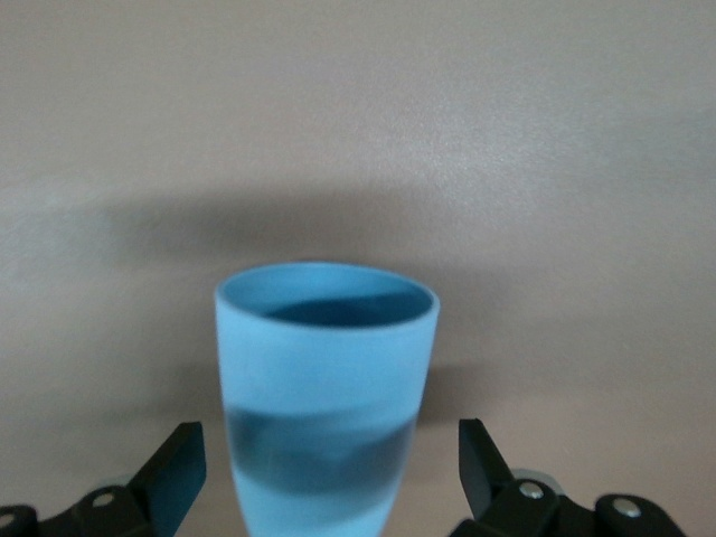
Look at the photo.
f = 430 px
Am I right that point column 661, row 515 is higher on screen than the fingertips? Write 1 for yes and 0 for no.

0

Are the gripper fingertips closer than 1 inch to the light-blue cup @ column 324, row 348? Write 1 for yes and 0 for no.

0

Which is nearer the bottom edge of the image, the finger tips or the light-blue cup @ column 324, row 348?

the finger tips

